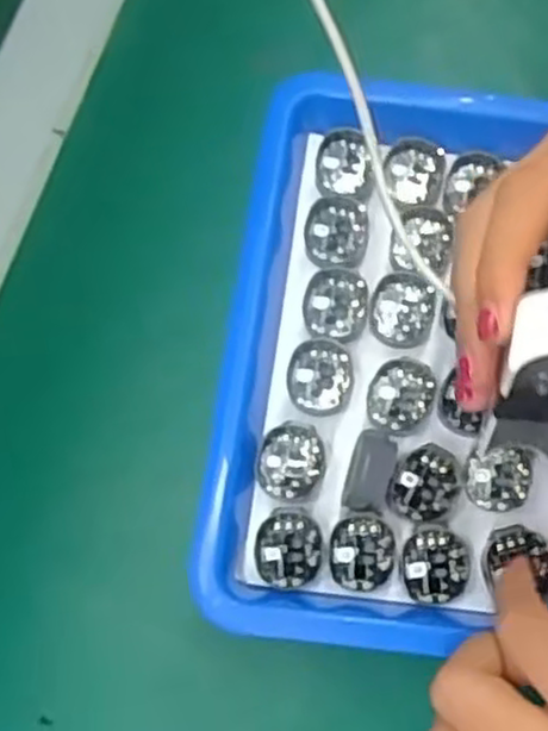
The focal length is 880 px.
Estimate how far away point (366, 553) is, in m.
0.32
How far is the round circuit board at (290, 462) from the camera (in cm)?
32.8
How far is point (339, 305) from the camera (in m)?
0.34
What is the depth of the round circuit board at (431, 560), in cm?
32.7
